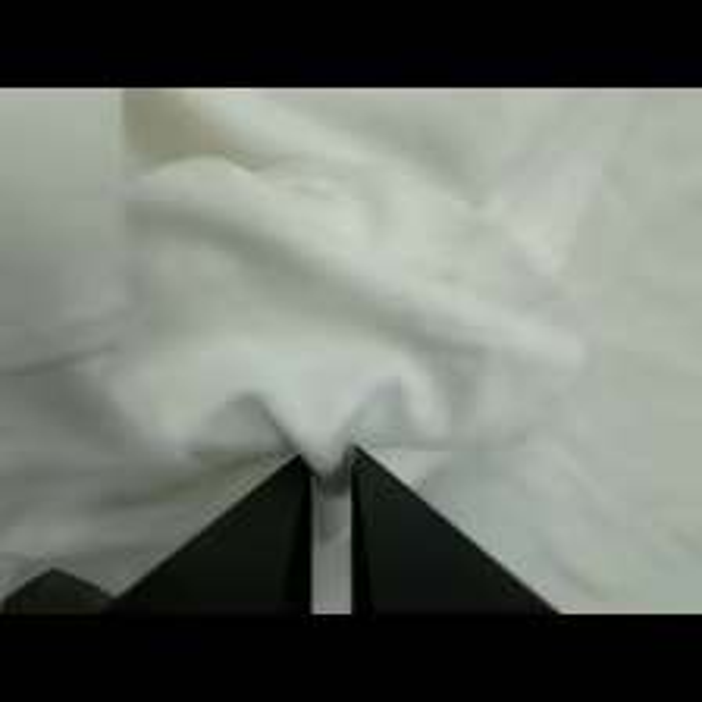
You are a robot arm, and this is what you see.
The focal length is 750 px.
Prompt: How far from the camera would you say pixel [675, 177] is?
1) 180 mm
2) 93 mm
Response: 1

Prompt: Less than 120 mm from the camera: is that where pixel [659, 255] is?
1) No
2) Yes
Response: 1

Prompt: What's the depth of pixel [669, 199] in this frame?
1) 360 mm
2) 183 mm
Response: 2

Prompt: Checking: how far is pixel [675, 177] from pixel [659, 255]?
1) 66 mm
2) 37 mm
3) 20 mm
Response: 3

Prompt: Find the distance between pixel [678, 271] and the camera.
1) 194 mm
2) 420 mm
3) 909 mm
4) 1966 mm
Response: 1

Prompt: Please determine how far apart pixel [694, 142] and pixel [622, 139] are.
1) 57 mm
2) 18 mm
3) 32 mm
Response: 2

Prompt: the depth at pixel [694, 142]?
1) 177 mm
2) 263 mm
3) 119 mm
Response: 1

